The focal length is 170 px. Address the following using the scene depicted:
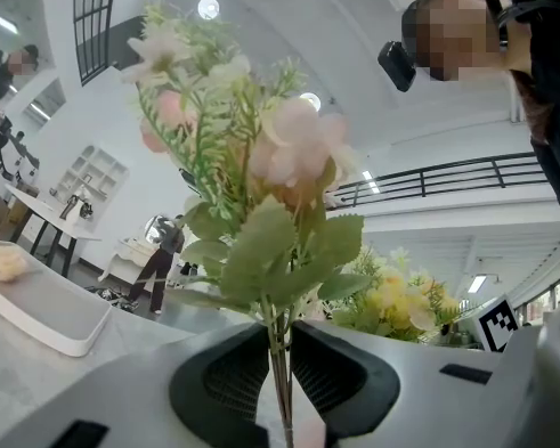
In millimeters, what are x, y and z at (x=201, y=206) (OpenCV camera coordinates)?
(-54, -12, 112)

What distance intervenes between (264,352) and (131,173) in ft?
11.502

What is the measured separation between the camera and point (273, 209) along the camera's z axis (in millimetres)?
89

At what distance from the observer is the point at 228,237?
112 mm

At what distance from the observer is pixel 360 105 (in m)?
3.460

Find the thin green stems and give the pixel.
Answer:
(278,375)

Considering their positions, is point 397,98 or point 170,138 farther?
point 397,98

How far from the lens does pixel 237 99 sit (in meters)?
0.100

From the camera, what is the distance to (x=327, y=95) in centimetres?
365.9

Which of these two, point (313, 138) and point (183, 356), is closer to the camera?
point (183, 356)

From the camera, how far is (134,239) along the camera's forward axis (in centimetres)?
237.3

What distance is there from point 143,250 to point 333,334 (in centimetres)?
338.2

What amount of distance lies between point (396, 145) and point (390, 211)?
80.48 inches

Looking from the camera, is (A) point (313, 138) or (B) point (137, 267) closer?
(A) point (313, 138)

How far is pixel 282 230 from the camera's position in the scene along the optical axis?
9.1cm

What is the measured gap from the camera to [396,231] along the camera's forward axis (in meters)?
2.182

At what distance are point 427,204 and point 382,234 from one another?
30.12 inches

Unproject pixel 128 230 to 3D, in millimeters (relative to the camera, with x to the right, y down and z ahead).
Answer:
(-2525, 69, 2313)
